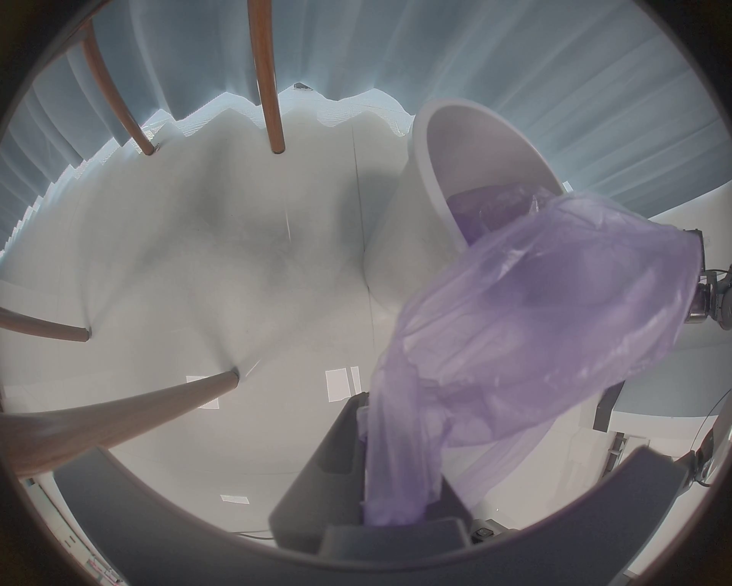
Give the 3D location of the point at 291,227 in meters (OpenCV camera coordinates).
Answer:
(-0.126, -0.111, 0.311)

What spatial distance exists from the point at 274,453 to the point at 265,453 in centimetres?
1.5

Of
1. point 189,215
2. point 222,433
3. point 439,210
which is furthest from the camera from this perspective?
point 189,215

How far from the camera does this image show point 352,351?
0.977 ft

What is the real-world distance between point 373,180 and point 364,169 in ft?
0.101

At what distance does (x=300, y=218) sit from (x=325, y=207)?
0.048 metres

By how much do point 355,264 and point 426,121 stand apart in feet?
0.799

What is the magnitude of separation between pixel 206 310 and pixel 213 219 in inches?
6.14

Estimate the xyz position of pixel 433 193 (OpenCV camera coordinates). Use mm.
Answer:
(36, -54, 96)

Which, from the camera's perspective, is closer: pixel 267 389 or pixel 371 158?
pixel 267 389

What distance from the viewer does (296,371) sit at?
0.270 m

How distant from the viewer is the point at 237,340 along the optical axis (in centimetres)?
26.0

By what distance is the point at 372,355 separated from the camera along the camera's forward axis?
30.5cm

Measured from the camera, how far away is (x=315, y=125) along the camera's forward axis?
0.352 metres

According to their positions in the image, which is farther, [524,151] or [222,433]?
[222,433]

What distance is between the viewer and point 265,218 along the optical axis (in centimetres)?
30.2

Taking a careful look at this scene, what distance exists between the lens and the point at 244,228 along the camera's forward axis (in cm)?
29.0

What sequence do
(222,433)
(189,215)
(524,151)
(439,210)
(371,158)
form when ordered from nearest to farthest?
(439,210) < (524,151) < (222,433) < (189,215) < (371,158)

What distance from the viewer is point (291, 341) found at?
27.8 centimetres

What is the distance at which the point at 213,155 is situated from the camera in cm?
28.6

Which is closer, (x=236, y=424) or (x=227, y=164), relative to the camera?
(x=236, y=424)

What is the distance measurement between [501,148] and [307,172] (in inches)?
12.59

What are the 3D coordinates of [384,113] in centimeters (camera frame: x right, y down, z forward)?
(4.8, -47.7, 40.8)
